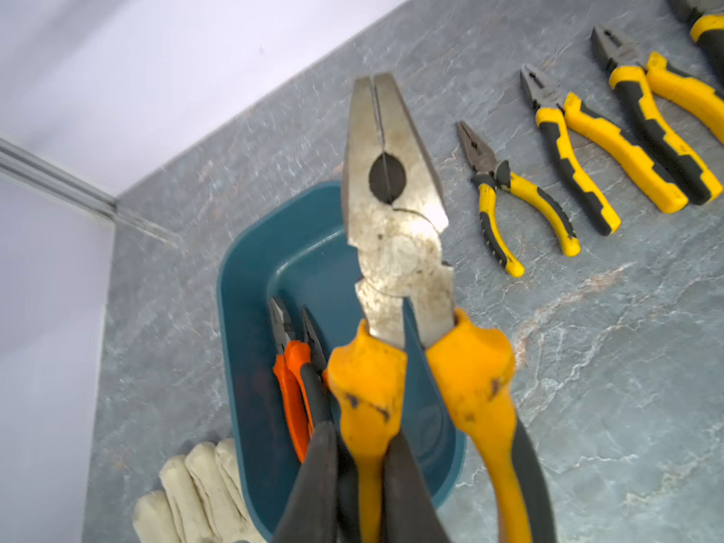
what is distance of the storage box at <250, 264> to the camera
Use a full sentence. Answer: The depth of the storage box at <250, 264> is 312 millimeters.
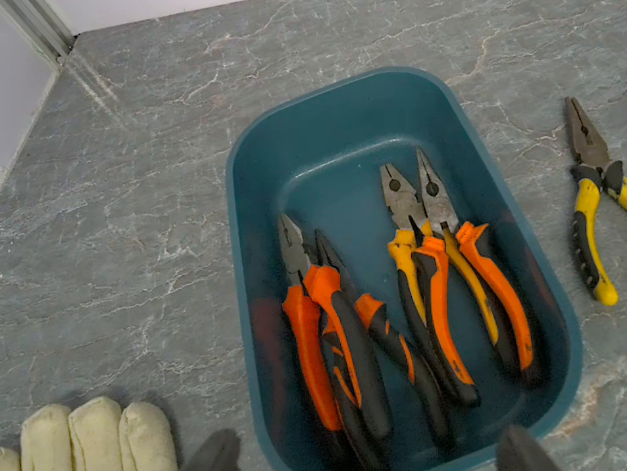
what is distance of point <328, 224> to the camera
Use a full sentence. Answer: The depth of point <328, 224> is 343 millimeters.
